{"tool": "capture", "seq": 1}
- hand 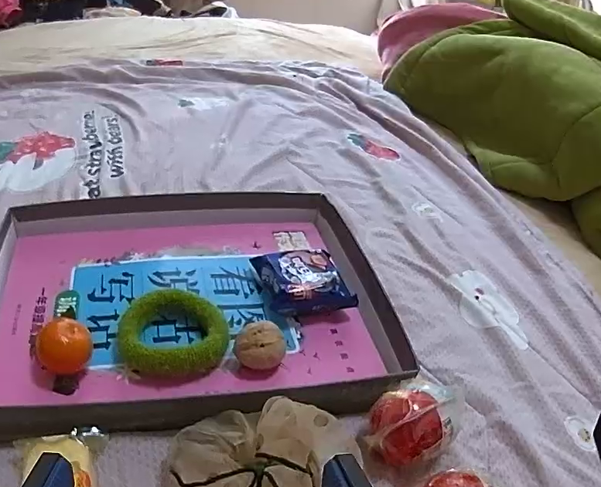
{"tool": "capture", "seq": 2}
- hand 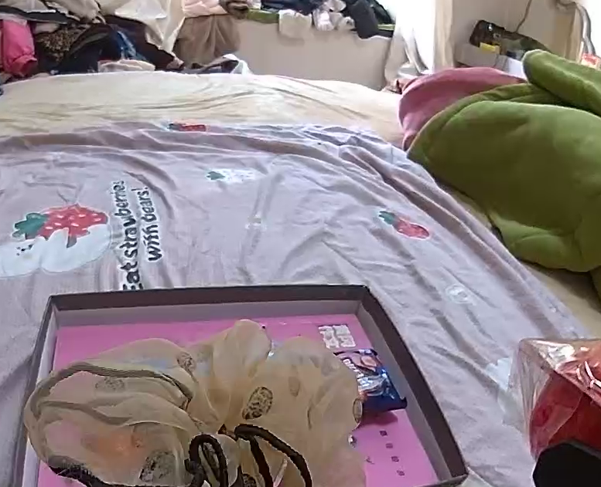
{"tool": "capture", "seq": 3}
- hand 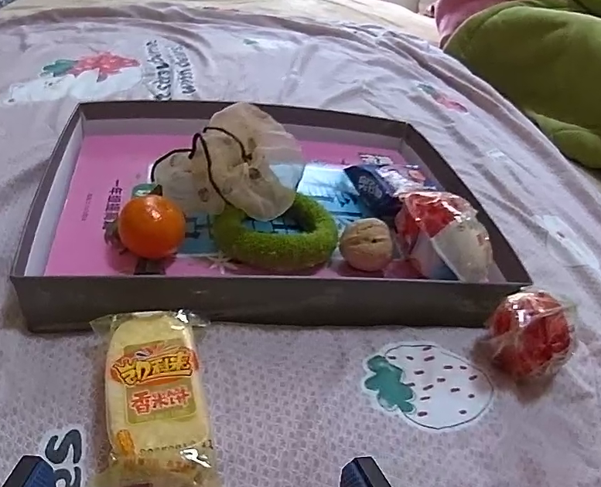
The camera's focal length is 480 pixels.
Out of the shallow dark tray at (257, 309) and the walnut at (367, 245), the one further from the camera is the walnut.
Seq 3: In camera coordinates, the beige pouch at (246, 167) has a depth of 271 millimetres.
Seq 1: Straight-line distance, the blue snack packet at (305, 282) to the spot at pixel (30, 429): 219 millimetres.
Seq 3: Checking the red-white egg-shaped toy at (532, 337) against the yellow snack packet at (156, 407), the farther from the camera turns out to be the red-white egg-shaped toy.
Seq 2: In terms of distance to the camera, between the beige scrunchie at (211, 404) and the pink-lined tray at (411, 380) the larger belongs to the pink-lined tray.
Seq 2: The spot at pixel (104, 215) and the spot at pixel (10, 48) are 1305 millimetres apart.
